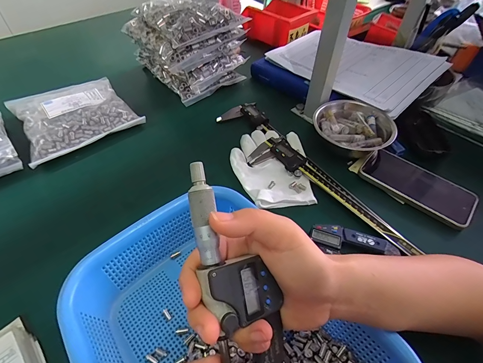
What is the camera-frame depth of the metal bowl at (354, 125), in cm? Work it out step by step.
Opposite edges: (320, 105), (389, 145)
Physical span across the view ≈ 13.1 cm
Apparent span = √((389 - 320)² + (145 - 105)²) = 80 px
Focal length ≈ 270 px
Distance = focal length · physical span / apparent span = 270 · 13.1 / 80 = 44.2 cm
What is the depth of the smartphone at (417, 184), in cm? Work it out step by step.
Opposite edges: (362, 160), (473, 214)
Physical span across the view ≈ 18.2 cm
Apparent span = √((473 - 362)² + (214 - 160)²) = 123 px
Distance = focal length · physical span / apparent span = 270 · 18.2 / 123 = 40.0 cm
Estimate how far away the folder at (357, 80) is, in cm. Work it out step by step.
Opposite edges: (264, 54), (427, 87)
Physical span across the view ≈ 33.8 cm
Apparent span = √((427 - 264)² + (87 - 54)²) = 166 px
Distance = focal length · physical span / apparent span = 270 · 33.8 / 166 = 55.0 cm
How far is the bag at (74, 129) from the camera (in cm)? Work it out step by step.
Opposite edges: (28, 164), (145, 118)
Physical span across the view ≈ 23.0 cm
Apparent span = √((145 - 28)² + (164 - 118)²) = 126 px
Distance = focal length · physical span / apparent span = 270 · 23.0 / 126 = 49.3 cm
